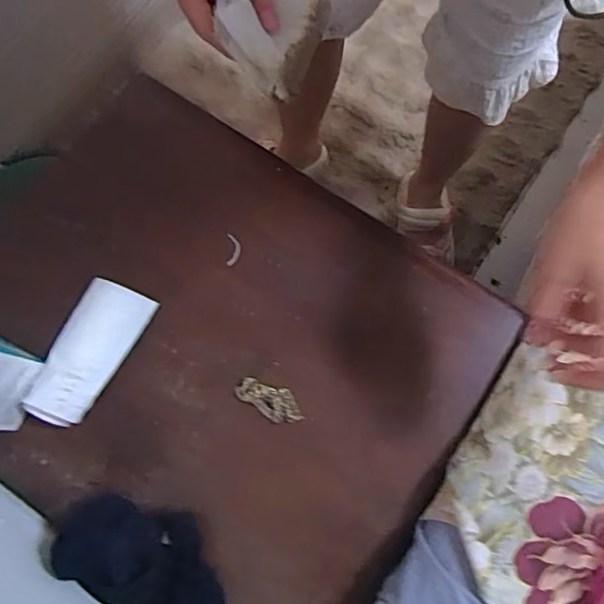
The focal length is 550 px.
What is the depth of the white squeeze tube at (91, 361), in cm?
48.5
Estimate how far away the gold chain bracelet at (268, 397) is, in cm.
49.2
